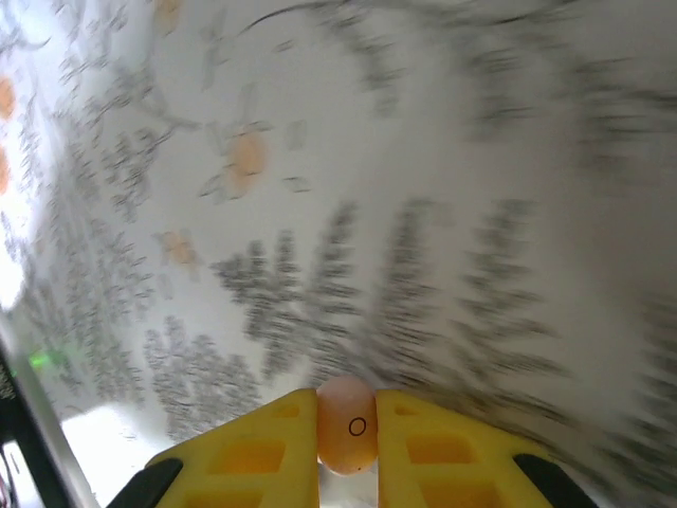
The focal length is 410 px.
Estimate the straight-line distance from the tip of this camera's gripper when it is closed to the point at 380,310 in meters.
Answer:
0.02

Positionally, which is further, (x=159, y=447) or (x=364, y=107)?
(x=159, y=447)

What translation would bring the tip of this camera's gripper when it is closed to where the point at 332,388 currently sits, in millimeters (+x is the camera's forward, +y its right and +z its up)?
(2, -3, 4)

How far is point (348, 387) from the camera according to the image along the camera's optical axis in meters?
0.10

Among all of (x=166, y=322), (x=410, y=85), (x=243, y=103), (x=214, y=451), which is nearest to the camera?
(x=214, y=451)

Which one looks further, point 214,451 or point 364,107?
point 364,107

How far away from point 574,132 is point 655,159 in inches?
0.50

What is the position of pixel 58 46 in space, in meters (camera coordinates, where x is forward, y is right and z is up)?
(0.165, -0.114, 0.084)

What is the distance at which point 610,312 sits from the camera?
0.236 ft

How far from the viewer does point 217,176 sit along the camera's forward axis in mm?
123

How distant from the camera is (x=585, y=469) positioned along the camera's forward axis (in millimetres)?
77

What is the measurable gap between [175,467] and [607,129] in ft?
0.29

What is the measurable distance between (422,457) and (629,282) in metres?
0.05

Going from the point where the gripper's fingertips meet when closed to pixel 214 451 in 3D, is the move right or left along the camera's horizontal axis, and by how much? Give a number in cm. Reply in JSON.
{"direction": "left", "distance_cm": 2.2}

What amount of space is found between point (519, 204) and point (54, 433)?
0.26 meters

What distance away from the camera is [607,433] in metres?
0.07

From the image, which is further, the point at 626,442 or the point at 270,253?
the point at 270,253

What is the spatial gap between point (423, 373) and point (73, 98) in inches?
6.67

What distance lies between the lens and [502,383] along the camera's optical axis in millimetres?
84

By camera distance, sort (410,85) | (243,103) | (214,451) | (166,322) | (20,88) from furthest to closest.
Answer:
(20,88) > (166,322) > (243,103) > (410,85) > (214,451)

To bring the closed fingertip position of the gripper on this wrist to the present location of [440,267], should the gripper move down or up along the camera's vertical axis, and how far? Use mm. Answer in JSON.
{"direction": "up", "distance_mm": 33}

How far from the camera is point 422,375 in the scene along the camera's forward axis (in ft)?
0.31

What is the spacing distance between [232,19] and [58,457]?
9.57 inches

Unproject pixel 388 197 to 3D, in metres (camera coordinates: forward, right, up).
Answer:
(0.093, 0.011, 0.013)

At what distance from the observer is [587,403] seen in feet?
0.25

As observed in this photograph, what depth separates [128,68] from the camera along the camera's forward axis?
0.14 metres

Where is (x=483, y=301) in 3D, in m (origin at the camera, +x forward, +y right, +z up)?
(0.084, 0.029, -0.010)
